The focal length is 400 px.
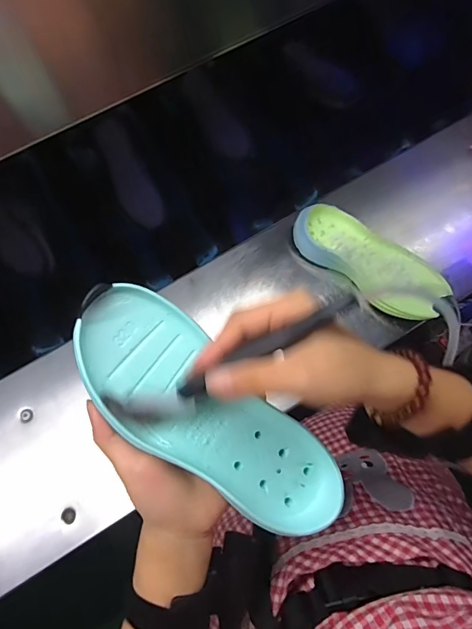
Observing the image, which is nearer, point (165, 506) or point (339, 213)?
point (165, 506)

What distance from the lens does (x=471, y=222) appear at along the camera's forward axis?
609 millimetres

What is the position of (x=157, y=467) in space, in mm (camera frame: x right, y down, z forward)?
(-53, 103, 268)

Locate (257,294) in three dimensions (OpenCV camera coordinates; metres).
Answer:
(0.031, -0.029, 0.566)

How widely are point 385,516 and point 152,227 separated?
0.51m

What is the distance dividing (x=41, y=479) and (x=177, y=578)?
1.029 ft

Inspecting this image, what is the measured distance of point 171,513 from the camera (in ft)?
0.88

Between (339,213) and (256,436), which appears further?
(339,213)

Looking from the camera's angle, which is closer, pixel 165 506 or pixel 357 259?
pixel 165 506

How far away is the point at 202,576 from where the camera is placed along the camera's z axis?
29.1 centimetres

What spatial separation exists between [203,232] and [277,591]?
490 mm

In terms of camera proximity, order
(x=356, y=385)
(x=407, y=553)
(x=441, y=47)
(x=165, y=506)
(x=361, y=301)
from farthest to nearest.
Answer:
(x=441, y=47)
(x=361, y=301)
(x=407, y=553)
(x=165, y=506)
(x=356, y=385)

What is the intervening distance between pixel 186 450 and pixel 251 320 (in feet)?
0.35

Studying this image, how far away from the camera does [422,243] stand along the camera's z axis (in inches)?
23.43

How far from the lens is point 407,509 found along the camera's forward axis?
0.40 metres

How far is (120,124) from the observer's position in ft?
2.06

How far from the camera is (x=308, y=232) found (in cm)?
55.6

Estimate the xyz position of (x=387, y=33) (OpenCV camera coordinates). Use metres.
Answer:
(0.310, -0.577, 0.813)

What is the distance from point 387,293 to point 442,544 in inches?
12.08

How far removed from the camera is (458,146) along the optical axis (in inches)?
24.94

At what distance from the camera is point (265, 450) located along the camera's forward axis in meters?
0.29

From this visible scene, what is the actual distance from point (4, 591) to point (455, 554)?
0.49 meters

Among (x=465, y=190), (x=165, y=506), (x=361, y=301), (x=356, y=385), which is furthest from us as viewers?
(x=465, y=190)
